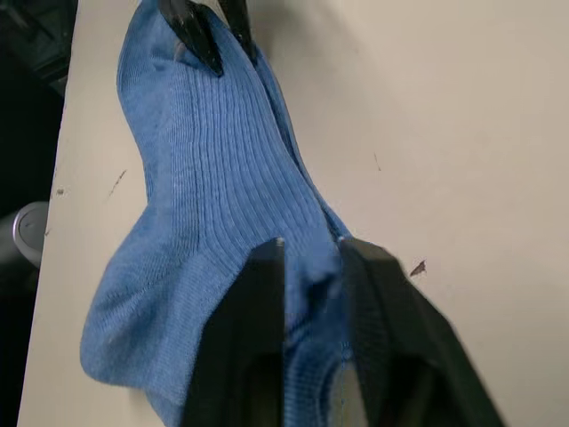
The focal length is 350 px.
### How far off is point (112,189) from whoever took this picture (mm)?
Looks like 189 millimetres.

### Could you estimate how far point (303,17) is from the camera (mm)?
About 211 millimetres from the camera.

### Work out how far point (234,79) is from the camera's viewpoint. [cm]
Close to 17.2 centimetres.

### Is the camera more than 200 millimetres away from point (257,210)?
nope

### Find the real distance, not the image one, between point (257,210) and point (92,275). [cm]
I'd say 8.8 centimetres.

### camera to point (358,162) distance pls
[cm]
Maybe 15.8 centimetres.

